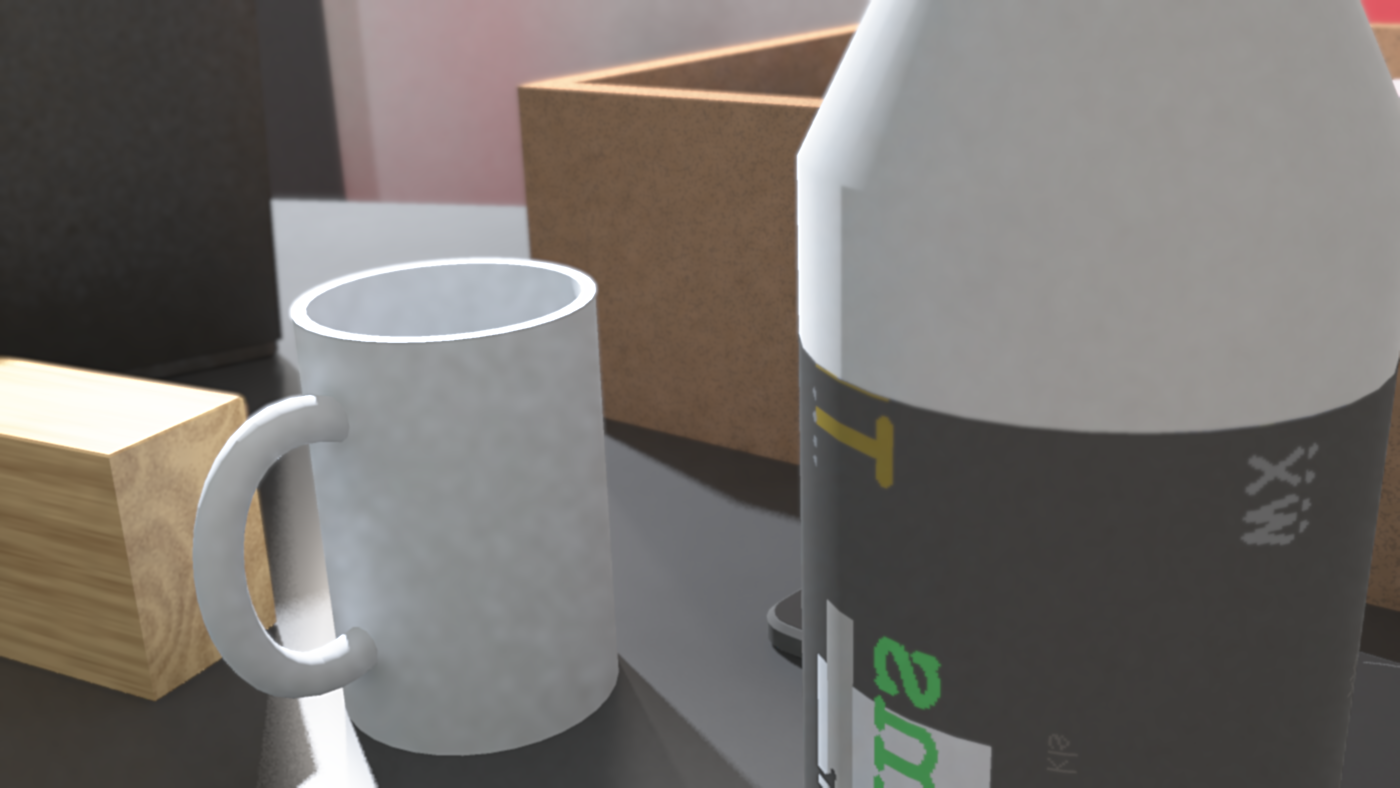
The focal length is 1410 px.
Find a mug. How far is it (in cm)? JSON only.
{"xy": [436, 507], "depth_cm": 30.1}
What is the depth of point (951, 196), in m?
0.140
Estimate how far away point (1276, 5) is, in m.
0.136
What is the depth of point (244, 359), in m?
0.601
